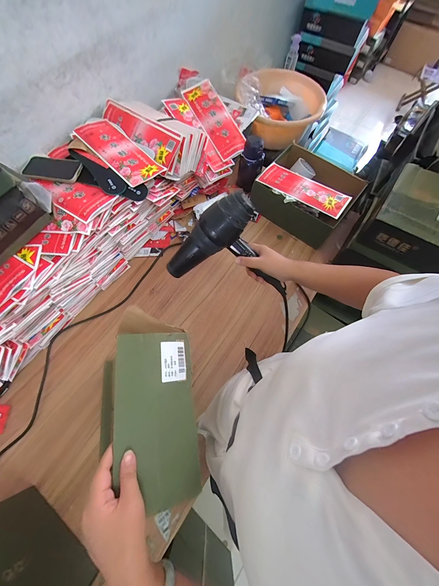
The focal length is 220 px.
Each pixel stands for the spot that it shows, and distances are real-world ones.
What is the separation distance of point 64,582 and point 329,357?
652 mm

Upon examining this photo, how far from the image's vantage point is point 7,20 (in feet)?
1.59

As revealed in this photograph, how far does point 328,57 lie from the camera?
4.725 ft

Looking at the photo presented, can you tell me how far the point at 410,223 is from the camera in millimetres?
554

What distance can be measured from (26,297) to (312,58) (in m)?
2.08

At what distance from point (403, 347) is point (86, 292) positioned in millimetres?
770

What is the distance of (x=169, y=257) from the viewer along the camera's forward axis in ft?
2.67

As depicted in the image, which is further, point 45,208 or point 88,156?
point 88,156

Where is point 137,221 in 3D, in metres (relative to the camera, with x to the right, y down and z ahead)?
(-0.262, -0.227, 0.710)

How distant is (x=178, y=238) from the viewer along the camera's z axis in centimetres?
83.5

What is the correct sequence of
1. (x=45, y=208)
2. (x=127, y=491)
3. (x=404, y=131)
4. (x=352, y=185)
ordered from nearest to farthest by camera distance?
(x=127, y=491), (x=45, y=208), (x=352, y=185), (x=404, y=131)

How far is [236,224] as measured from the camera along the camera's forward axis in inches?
17.52

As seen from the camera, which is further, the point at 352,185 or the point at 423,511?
the point at 352,185

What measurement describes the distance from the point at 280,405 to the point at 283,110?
137.6cm

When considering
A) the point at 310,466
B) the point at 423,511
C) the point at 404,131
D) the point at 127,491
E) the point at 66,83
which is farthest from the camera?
the point at 404,131

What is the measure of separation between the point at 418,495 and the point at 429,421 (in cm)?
4.7

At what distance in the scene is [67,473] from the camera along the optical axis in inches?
22.58

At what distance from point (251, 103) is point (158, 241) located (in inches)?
28.42

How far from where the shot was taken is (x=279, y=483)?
7.93 inches

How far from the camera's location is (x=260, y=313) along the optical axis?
74.7 cm

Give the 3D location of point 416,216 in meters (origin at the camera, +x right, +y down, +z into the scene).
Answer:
(0.497, -0.194, 0.563)

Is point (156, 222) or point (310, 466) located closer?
point (310, 466)

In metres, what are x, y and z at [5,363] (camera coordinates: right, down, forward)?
(-0.564, 0.186, 0.587)
